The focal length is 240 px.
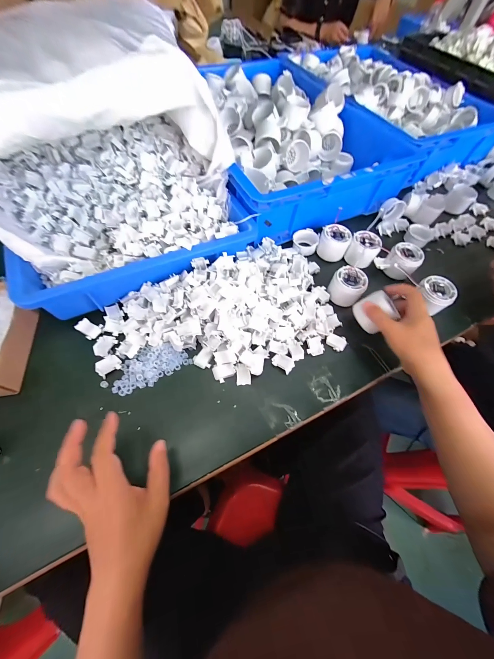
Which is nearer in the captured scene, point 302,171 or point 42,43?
point 42,43

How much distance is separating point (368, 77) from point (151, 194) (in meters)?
0.77

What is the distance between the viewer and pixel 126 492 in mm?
242

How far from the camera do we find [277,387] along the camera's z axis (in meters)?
0.37

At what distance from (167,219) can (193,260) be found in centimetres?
9.1

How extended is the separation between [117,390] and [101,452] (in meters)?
0.12

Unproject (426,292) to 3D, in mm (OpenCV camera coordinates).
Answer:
(316, -66, 425)

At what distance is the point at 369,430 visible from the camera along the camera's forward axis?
0.51 metres

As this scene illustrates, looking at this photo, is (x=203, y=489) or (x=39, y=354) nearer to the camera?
(x=39, y=354)

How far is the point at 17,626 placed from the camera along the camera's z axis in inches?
26.48

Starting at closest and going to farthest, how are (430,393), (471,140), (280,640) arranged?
(430,393) → (280,640) → (471,140)

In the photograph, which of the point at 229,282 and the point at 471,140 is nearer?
the point at 229,282

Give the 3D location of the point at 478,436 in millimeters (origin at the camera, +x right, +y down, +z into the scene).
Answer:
(289, 133, 302)

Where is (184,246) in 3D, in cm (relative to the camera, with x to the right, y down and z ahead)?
(-10.0, -13.3, 38.9)

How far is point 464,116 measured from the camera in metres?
0.61

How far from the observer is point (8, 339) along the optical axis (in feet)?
1.10

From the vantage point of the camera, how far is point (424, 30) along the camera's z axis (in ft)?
3.97

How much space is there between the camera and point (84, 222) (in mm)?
415

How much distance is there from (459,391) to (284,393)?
8.84 inches

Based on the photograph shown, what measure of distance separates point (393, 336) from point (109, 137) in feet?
1.88

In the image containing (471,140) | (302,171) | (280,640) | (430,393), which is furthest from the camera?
(471,140)

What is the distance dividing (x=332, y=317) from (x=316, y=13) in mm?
1885

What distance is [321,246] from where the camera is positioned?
0.50 m
